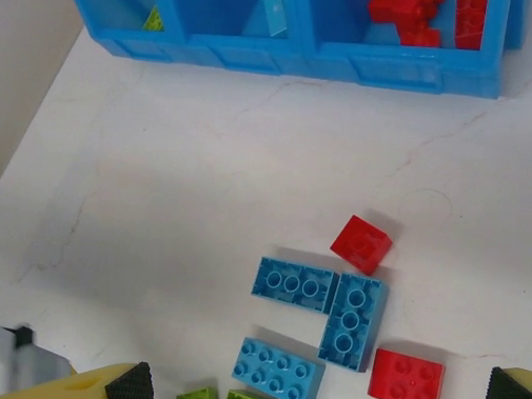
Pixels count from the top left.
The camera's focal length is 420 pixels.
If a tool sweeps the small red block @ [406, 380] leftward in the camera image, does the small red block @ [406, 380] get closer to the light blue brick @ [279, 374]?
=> yes
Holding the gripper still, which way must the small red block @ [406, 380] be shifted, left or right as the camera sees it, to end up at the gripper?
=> left
